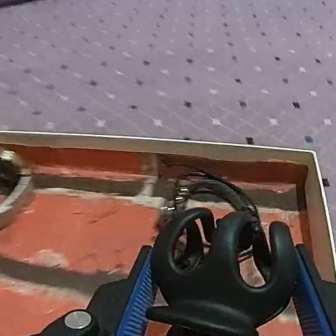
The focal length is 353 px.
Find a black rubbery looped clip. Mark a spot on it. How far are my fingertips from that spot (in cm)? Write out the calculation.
Where the fingertips would meet: at (222, 264), depth ≈ 12.9 cm
Black rubbery looped clip: at (220, 266), depth ≈ 9.7 cm
Ahead = object depth - fingertip depth = 9.7 - 12.9 = -3.2 cm
Right of the fingertips ≈ -0.1 cm
Down from the fingertips ≈ -0.8 cm
Total distance = √(ahead² + right² + down²) = √((-3.2)² + (-0.1)² + (-0.8)²) = 3.3 cm
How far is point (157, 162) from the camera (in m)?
0.257
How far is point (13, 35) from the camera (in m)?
0.527
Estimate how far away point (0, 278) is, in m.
0.190
